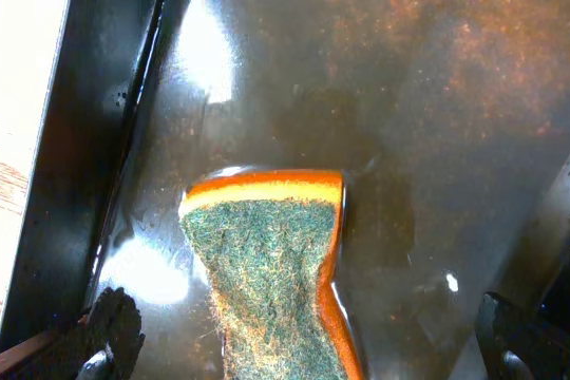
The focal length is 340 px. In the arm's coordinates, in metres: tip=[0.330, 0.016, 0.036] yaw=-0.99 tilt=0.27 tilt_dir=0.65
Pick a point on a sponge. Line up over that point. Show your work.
Sponge: at (262, 217)
Going straight down, the gripper lands at: (305, 283)
Offset right in the image ~ -0.013 m
Offset up in the image ~ 0.023 m
Image right, in the arm's axes = (cos(yaw), sin(yaw)) = (cos(-0.99), sin(-0.99)) = (0.549, -0.836)
Image up, in the arm's axes = (-sin(yaw), cos(yaw)) = (0.836, 0.549)
Move = offset right * image right + offset up * image up = -0.013 * (0.549, -0.836) + 0.023 * (0.836, 0.549) = (0.012, 0.023) m
Target = tip + move = (0.330, 0.016) + (0.012, 0.023) = (0.342, 0.039) m
Length of the move = sqrt(0.012**2 + 0.023**2) = 0.026 m
Already lined up (within 0.02 m)? 0.026 >= 0.02, so no
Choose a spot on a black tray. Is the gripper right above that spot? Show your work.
Black tray: at (464, 100)
Going straight down, the gripper lands at: (305, 283)
Offset right in the image ~ 0.055 m
Offset up in the image ~ 0.061 m
Image right, in the arm's axes = (cos(yaw), sin(yaw)) = (cos(-0.99), sin(-0.99)) = (0.549, -0.836)
Image up, in the arm's axes = (-sin(yaw), cos(yaw)) = (0.836, 0.549)
Move = offset right * image right + offset up * image up = 0.055 * (0.549, -0.836) + 0.061 * (0.836, 0.549) = (0.081, -0.012) m
Target = tip + move = (0.330, 0.016) + (0.081, -0.012) = (0.411, 0.004) m
Length of the move = sqrt(0.081**2 + (-0.012)**2) = 0.082 m
Lined up (within 0.02 m)? 0.082 >= 0.02, so no
